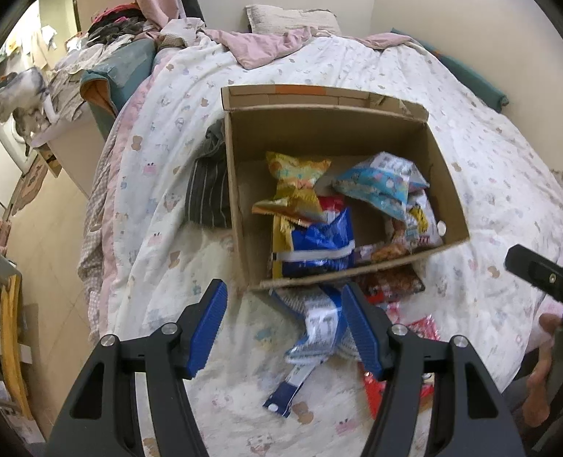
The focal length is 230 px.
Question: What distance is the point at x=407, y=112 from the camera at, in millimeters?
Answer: 294 millimeters, roughly.

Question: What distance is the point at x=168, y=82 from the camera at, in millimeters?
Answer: 359 millimeters, roughly.

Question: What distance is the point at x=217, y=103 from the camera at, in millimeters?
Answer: 416 millimeters, roughly.

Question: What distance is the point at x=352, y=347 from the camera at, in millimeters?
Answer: 190 millimeters, roughly.

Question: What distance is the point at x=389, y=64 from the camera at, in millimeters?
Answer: 707 millimeters, roughly.

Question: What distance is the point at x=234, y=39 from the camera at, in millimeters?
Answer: 597 millimeters, roughly.

